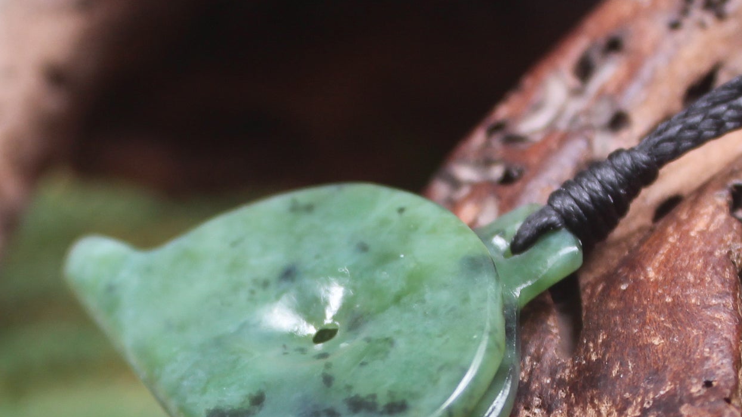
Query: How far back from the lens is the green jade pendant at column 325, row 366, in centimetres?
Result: 10.2 cm
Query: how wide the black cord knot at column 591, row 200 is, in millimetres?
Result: 5 mm
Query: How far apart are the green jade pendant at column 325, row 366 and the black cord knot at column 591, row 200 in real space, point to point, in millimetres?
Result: 24 mm
